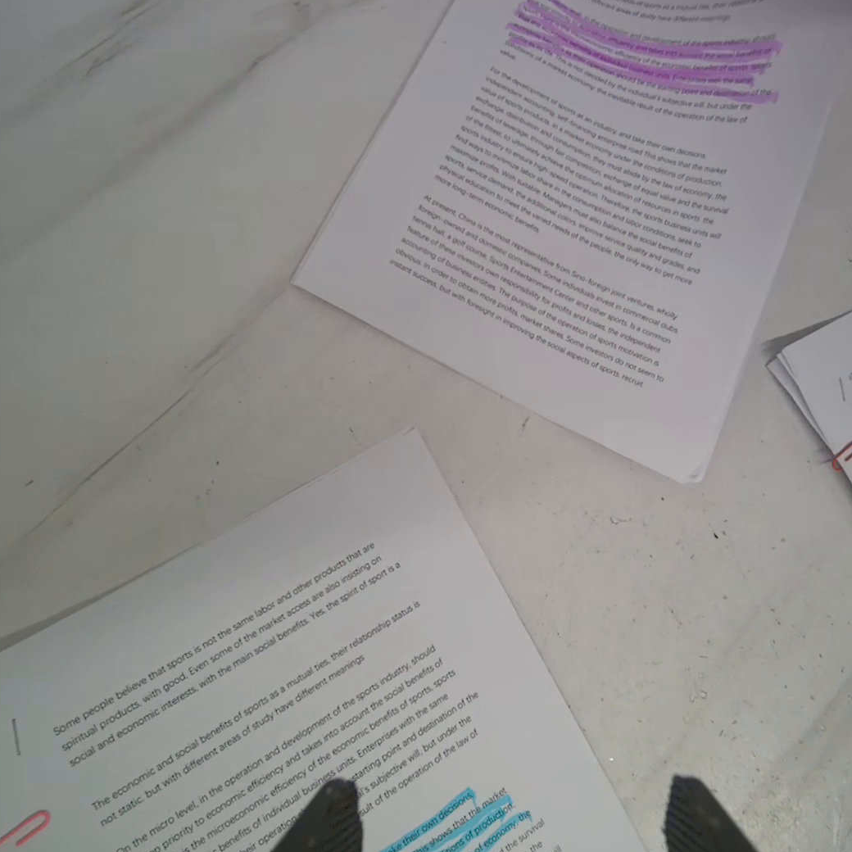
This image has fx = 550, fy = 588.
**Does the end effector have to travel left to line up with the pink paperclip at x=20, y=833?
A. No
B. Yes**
B. Yes

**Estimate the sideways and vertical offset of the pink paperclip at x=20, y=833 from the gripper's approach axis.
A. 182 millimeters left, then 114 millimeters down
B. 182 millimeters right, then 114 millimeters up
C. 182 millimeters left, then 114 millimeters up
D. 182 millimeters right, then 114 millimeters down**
A. 182 millimeters left, then 114 millimeters down

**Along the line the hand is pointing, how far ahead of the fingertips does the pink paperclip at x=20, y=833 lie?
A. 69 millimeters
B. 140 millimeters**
A. 69 millimeters

